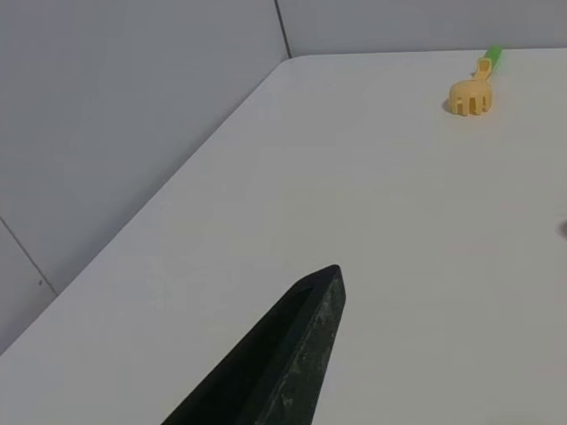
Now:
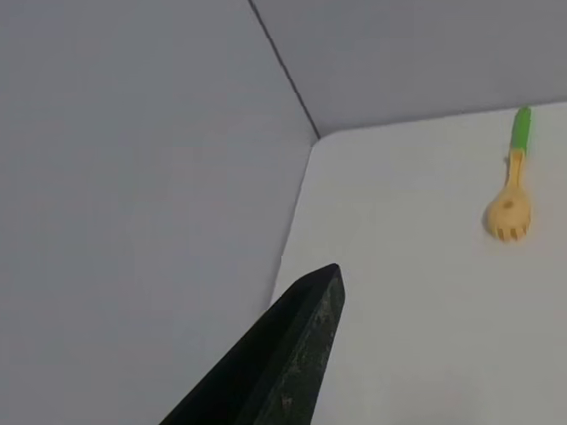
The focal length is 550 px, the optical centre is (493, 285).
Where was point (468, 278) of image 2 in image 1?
[421, 139]
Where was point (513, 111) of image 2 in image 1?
[482, 51]
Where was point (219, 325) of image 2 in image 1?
[139, 122]
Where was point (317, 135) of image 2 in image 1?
[289, 55]
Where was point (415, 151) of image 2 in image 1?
[385, 69]
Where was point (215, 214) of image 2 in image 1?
[166, 25]
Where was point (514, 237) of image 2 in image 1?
[474, 112]
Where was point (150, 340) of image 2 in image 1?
[53, 63]
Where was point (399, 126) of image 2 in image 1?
[374, 56]
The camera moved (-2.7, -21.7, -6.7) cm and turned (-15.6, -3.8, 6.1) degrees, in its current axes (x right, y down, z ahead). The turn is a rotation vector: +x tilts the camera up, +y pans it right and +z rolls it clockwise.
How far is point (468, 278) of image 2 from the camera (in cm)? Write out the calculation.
In image 1: (421, 139)
Lens distortion: small
Without the rotation = (421, 139) rotated by (15.6, 3.8, -6.1) degrees = (426, -28)
Shift in y = -28 - 278 = -306 px
Pixels from centre = -28 - 285 = -313 px
Depth = (focal length * move down - pixels from centre * move ahead) / shift = (550 * (-21.7) - (-313) * (-6.7)) / (-306) = (-11935 - 2097.1) / (-306) = -14032.1 / (-306) = 45.9 cm
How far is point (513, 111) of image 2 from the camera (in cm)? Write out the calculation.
In image 1: (482, 51)
Lens distortion: small
Without the rotation = (482, 51) rotated by (15.6, 3.8, -6.1) degrees = (482, -153)
Shift in y = -153 - 111 = -264 px
Pixels from centre = -153 - 285 = -438 px
Depth = (focal length * move down - pixels from centre * move ahead) / shift = (550 * (-21.7) - (-438) * (-6.7)) / (-264) = (-11935 - 2934.6) / (-264) = -14869.6 / (-264) = 56.3 cm
